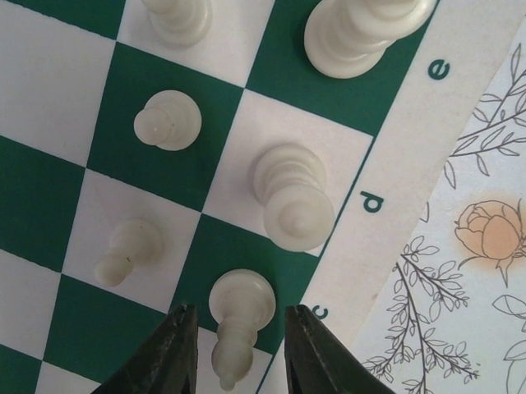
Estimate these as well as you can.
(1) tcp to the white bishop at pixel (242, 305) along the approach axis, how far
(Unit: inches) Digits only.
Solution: 0.2
